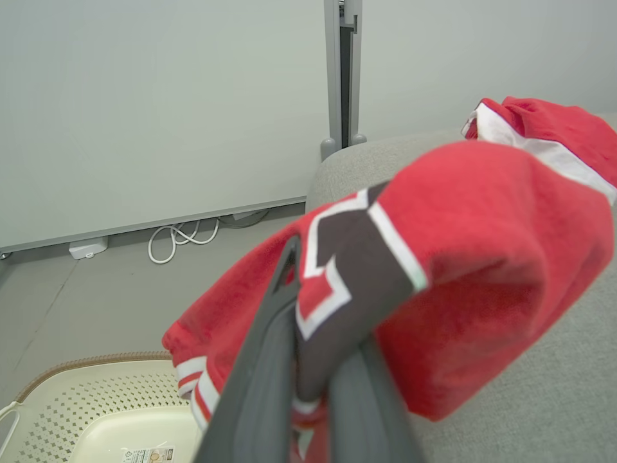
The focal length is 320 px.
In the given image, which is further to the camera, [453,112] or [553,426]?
[453,112]

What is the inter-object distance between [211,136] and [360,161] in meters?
0.421

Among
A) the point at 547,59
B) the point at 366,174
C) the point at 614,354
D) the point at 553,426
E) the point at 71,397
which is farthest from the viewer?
the point at 547,59

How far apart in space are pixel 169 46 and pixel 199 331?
2.138ft

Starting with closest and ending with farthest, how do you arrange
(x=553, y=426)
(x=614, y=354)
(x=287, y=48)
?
(x=553, y=426) → (x=614, y=354) → (x=287, y=48)

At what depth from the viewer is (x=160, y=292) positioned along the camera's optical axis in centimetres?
76.9

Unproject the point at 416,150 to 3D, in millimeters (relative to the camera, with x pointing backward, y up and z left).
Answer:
(-456, 119, -157)

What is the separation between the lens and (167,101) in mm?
669

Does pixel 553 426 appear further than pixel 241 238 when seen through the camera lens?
No

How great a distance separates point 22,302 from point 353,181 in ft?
2.930

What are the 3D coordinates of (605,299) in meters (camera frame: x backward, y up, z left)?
(-0.239, -0.055, -0.238)

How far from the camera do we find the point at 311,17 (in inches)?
24.12

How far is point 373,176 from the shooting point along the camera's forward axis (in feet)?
1.389

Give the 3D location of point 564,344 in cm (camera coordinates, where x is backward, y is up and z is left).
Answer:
(-22.0, -8.3, -18.7)

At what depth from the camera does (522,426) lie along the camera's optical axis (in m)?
0.193

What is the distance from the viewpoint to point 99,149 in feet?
2.329

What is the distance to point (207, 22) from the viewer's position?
591 millimetres

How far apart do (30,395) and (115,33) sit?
2.060ft

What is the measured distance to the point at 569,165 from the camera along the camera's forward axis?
259mm

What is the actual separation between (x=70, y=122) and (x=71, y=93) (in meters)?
0.065

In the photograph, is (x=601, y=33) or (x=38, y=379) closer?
(x=38, y=379)

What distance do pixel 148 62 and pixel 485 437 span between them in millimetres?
767

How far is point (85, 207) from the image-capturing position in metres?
0.797
